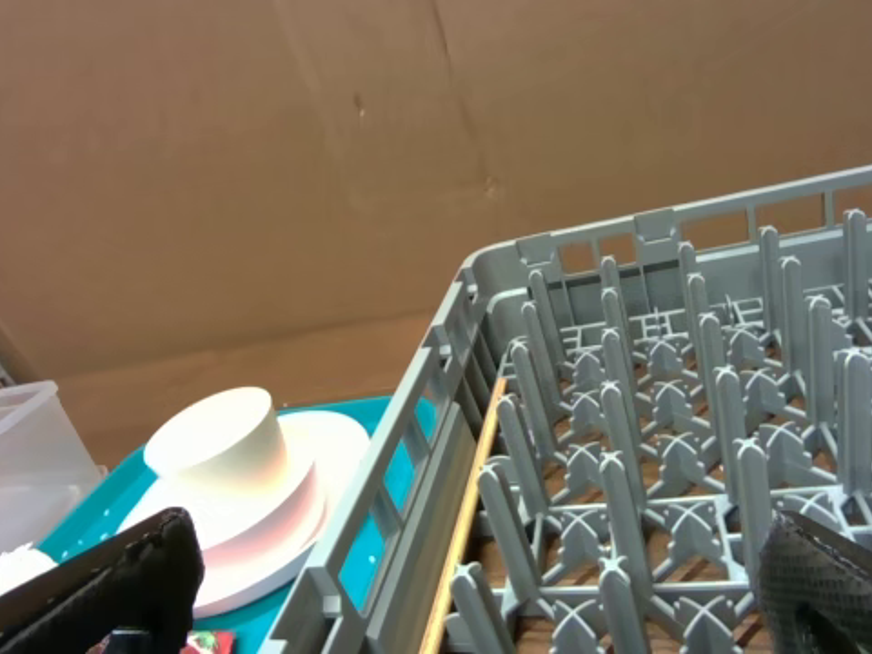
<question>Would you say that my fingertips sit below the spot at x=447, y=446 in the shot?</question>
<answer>Yes.</answer>
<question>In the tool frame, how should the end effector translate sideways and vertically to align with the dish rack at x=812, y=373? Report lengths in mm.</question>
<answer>Go 182 millimeters to the right and 86 millimeters down.</answer>
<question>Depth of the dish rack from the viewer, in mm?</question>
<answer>Maybe 321 millimeters.</answer>
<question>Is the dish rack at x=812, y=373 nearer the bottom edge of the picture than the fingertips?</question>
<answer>No.</answer>
